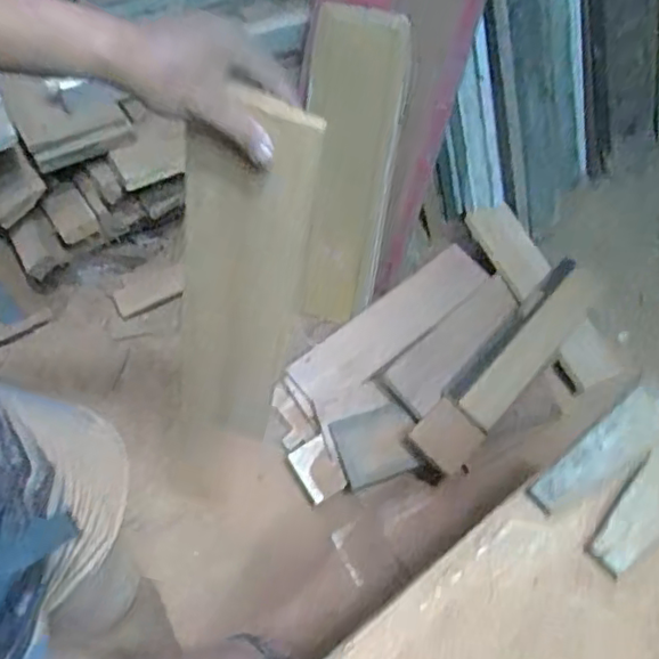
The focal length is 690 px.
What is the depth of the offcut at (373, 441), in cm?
131.7
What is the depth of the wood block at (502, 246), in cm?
162.8
